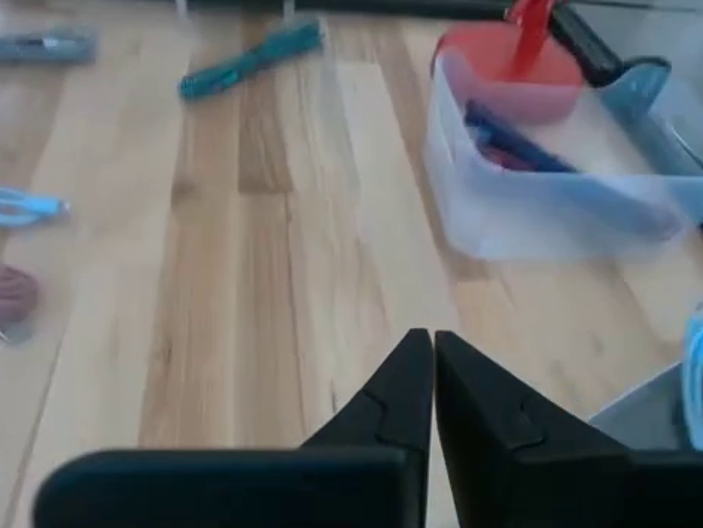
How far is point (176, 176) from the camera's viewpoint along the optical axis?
13.38 inches

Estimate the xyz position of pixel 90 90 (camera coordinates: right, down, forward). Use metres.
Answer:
(-0.204, -0.136, 0.391)

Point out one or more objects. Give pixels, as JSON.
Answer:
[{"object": "clear bin", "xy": [581, 160]}]

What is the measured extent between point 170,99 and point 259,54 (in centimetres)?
9.0

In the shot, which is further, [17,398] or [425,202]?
[425,202]

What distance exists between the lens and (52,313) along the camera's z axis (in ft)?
0.868

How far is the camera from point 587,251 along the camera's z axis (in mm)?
324

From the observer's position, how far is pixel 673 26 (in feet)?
9.317

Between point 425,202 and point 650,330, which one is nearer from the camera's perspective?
point 650,330

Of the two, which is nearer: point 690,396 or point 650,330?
point 690,396

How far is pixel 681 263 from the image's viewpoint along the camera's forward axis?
0.333 m

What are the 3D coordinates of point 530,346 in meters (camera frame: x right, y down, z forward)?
(0.106, 0.049, 0.278)

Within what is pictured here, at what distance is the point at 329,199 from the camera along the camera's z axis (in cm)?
34.0

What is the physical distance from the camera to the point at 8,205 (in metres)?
0.302

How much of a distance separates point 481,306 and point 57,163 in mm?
295

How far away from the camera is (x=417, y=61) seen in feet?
1.557

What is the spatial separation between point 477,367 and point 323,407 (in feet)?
0.570

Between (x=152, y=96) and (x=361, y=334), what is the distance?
26.7 cm
